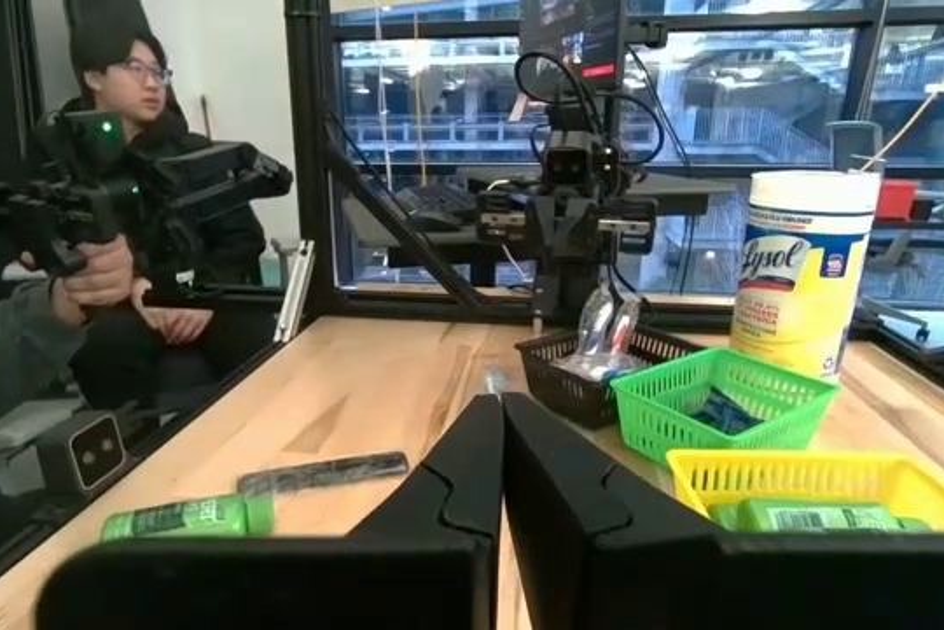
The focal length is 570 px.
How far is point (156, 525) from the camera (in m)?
0.35
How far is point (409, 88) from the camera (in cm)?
348.4
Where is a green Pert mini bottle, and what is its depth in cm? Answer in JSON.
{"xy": [235, 515], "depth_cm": 36.2}
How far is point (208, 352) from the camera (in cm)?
92.4
